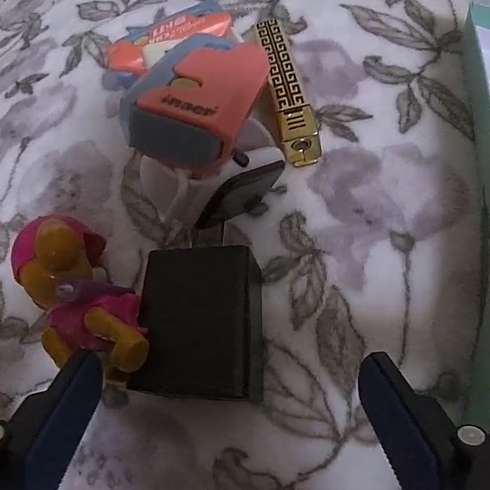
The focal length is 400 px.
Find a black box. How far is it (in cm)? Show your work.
Position in the image: (200, 316)
Edge pixels: (194, 397), (204, 247)
Span in pixels = √((204 - 194)² + (397 - 247)²) = 150 px
Actual span ≈ 4.9 cm
Depth = focal length × actual span / span in pixels = 400 × 4.9 / 150 = 13.1 cm
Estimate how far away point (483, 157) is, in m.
0.134
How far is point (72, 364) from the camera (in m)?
0.095
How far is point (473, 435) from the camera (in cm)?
6.5
